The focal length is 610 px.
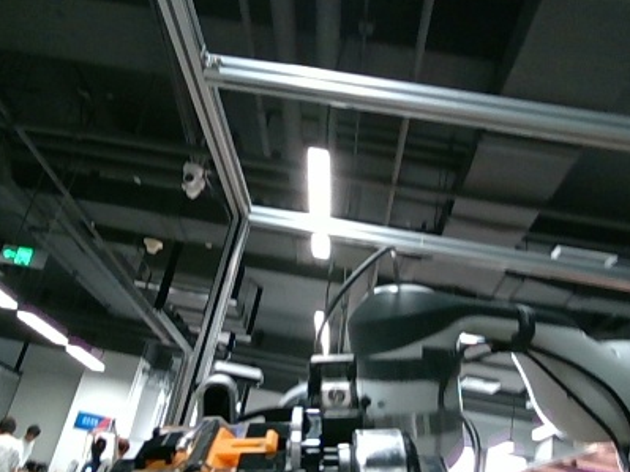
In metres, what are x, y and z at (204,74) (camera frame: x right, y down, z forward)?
(-0.196, -0.286, 1.095)

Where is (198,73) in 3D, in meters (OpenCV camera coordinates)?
(-0.211, -0.294, 1.117)

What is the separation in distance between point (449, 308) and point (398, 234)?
103.6 centimetres

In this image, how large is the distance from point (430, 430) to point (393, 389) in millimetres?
37

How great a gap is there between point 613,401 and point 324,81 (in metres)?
0.724

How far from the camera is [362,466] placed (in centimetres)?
13.2

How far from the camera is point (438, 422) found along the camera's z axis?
1.378ft

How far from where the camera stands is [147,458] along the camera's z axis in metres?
0.143

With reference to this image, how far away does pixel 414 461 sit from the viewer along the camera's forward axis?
0.452 ft

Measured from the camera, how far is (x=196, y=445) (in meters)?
0.139

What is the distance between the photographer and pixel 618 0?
252.3 cm

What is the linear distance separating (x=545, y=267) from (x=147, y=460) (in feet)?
5.074

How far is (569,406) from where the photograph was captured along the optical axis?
20.14 inches

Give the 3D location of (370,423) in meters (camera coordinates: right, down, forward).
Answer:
(0.038, 0.128, 0.414)

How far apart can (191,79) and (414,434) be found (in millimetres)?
889

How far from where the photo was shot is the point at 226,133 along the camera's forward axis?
132.4 centimetres

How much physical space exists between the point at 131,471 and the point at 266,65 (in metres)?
0.991

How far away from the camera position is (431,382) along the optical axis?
42.5 cm
